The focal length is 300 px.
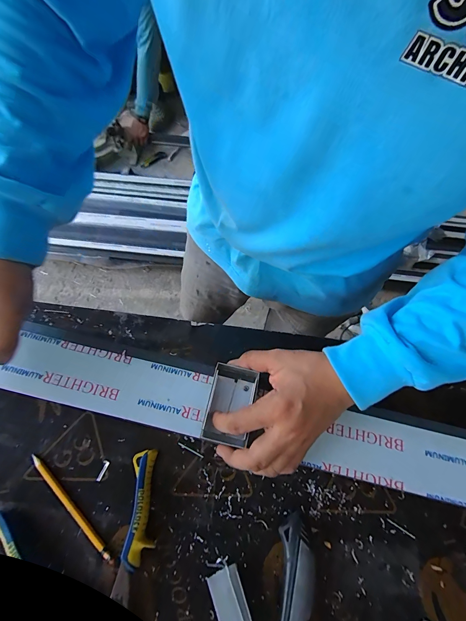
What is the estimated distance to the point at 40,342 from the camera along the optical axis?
0.332m

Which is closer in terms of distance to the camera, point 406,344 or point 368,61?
point 368,61

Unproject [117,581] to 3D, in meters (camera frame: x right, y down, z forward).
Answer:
(-0.112, 0.264, 0.292)

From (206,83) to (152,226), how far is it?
1.067m

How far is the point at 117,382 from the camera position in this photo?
32.2cm

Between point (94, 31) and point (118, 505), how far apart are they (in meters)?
0.466

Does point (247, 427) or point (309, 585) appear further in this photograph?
point (309, 585)

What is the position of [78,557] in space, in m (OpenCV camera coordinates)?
(-0.163, 0.260, 0.315)

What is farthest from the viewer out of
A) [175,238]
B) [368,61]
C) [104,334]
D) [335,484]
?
[175,238]

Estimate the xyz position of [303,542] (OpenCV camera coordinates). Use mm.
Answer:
(73, 239, 309)

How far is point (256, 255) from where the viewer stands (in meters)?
0.369

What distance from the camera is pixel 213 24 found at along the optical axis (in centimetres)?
19.3

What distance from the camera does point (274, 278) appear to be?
0.431 m

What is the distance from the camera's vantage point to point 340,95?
184 millimetres

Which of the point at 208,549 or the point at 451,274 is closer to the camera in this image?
the point at 451,274

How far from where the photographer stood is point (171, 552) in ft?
1.046

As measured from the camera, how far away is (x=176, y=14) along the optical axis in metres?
0.201

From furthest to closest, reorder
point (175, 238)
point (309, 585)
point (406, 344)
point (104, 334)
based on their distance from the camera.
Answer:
point (175, 238) > point (104, 334) > point (309, 585) > point (406, 344)

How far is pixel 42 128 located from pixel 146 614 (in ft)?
1.543

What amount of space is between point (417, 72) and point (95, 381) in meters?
0.355

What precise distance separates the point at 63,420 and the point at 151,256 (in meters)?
0.971

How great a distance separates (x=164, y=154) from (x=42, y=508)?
1620 mm

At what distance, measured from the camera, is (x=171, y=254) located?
1260mm
